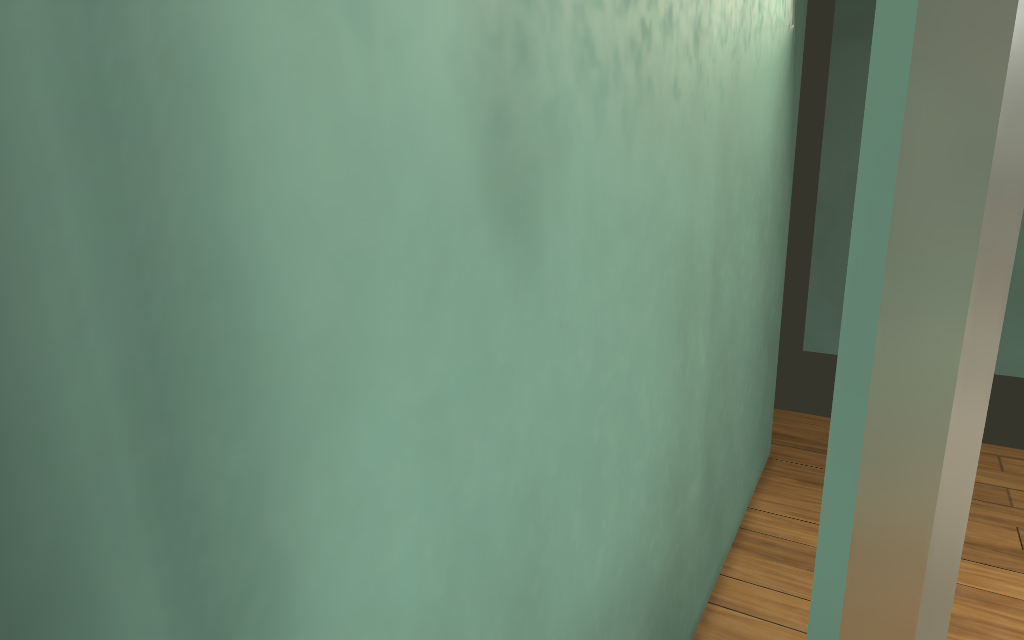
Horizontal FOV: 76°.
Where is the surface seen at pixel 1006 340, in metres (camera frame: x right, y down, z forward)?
(2.406, 0.100, 3.202)

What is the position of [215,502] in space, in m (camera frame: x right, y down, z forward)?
(-0.172, 0.106, 0.383)

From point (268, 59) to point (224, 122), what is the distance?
0.050 meters

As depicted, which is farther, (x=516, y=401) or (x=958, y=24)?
(x=516, y=401)

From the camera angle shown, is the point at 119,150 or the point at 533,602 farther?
the point at 533,602

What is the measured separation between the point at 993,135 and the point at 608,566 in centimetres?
100.5

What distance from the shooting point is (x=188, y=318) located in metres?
0.355

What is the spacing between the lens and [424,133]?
0.511 meters

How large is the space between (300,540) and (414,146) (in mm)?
295

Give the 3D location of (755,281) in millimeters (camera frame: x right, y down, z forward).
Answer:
(685, -108, 1852)

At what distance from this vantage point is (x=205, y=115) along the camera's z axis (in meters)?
0.351

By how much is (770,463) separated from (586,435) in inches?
73.26

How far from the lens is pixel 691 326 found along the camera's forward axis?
1.289 m

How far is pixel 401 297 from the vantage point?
0.509 meters

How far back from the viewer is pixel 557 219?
0.728m

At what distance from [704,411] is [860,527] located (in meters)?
1.411

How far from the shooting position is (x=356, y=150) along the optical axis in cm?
45.0

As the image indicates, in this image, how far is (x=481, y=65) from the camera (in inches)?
22.36

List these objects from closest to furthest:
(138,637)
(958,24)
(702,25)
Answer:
(958,24)
(138,637)
(702,25)

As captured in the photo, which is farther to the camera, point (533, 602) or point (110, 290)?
point (533, 602)

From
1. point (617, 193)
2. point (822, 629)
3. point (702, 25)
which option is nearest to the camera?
point (822, 629)

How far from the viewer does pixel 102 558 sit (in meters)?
0.329

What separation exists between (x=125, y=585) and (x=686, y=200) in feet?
3.367
